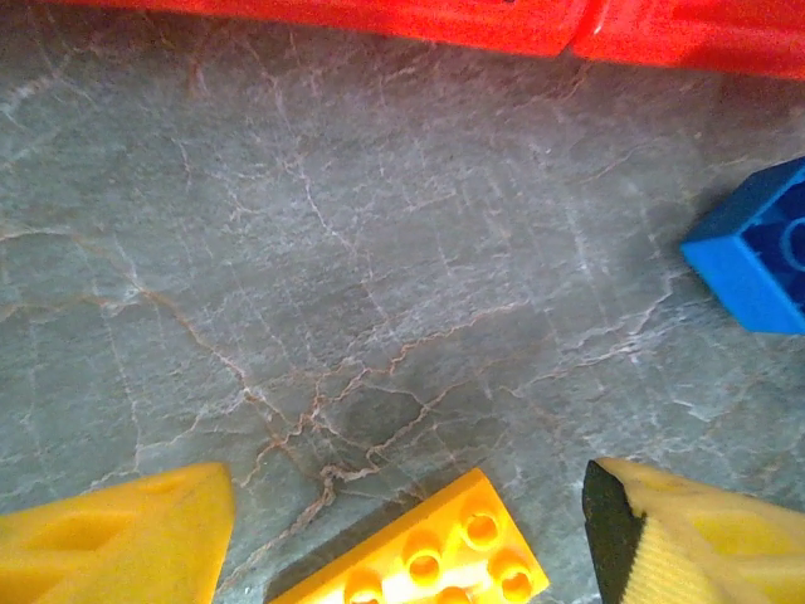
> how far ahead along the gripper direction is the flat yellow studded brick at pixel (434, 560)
Something like 1 cm.
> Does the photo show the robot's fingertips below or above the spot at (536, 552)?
In the photo, the robot's fingertips are above the spot at (536, 552).
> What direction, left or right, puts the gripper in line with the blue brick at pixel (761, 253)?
Right, no doubt.
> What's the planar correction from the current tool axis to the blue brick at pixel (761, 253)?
Go 9 cm to the right and 3 cm up.
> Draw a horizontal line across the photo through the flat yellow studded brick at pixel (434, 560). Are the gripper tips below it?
No.
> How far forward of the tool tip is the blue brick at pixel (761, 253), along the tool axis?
Close to 5 cm.
